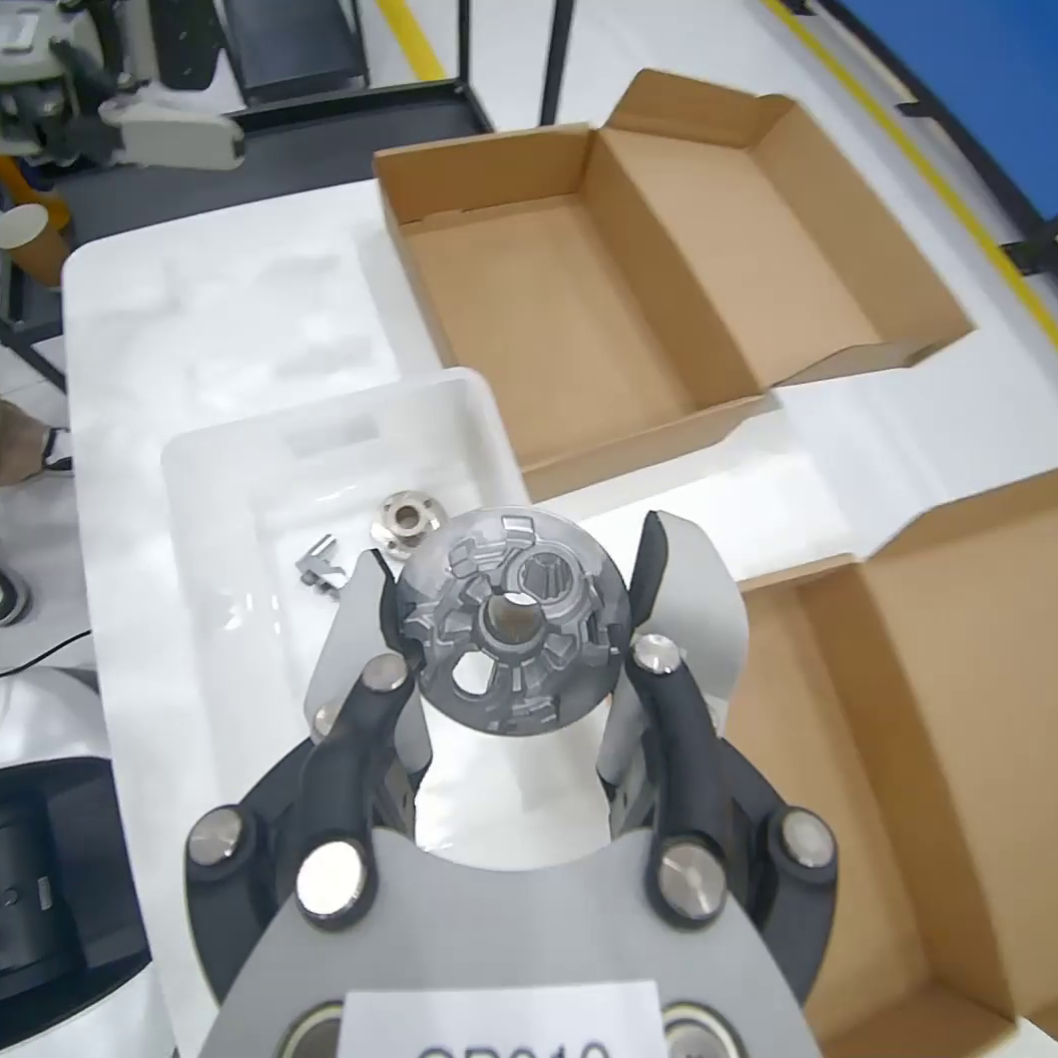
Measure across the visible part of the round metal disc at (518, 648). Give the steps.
Actual span: about 5.3 cm
Endpoints: (502, 508), (529, 735)
Span in the image = sqrt((529 - 502)^2 + (735 - 508)^2) = 229 px
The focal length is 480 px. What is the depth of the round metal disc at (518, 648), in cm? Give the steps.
Depth = focal length * actual span / span in the image = 480 * 5.3 / 229 = 11.1 cm
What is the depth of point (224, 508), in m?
0.354
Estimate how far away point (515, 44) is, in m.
1.396
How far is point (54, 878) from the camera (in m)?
0.502
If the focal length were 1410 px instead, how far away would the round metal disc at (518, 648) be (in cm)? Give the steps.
Depth = focal length * actual span / span in the image = 1410 * 5.3 / 229 = 32.6 cm
